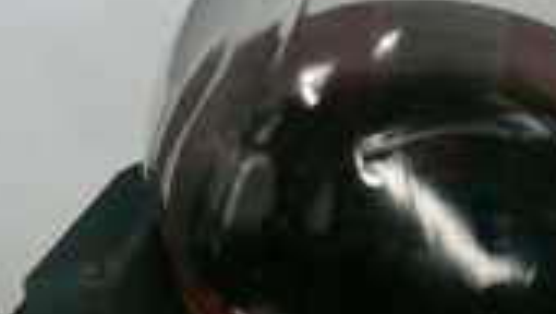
Prompt: Check whether the distance from the camera to the small cola bottle at (436, 171) exceeds 10cm.
Response: nope

Prompt: What depth does the camera see pixel (551, 263) at? A rough figure will do.
Response: 6cm

Prompt: What distance separates pixel (312, 37) from the camera? A rough figure will do.
Response: 7cm

